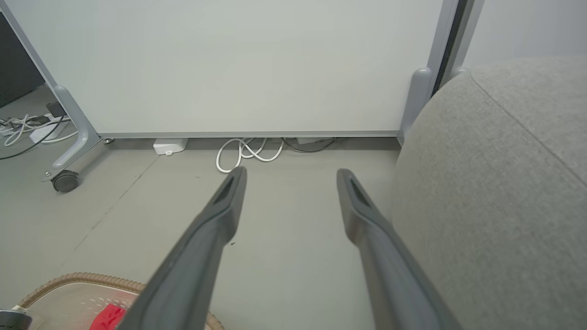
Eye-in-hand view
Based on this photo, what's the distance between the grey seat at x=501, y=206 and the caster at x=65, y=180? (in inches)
36.3
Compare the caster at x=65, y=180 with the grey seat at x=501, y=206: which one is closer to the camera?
grey seat
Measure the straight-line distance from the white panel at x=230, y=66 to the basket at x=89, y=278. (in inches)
18.5
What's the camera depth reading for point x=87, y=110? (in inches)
26.4
